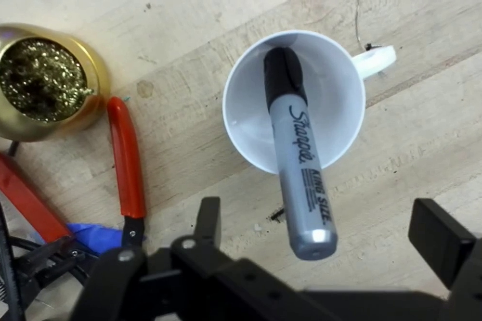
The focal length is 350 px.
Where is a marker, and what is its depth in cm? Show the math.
Pixel: (296, 145)
Edges: (276, 157), (317, 150)
Size in the image = sqrt((317 - 276)^2 + (157 - 150)^2) = 42 px
Actual size: about 2.0 cm
Distance = focal length * actual size / size in the image = 350 * 2.0 / 42 = 16.7 cm
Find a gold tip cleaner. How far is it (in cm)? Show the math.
Pixel: (42, 79)
Edges: (31, 25), (31, 141)
Size in the image = 141 - 25 = 116 px
Actual size: about 6.4 cm
Distance = focal length * actual size / size in the image = 350 * 6.4 / 116 = 19.3 cm
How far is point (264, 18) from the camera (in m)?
0.243
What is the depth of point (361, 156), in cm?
27.4
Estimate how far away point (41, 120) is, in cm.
19.5
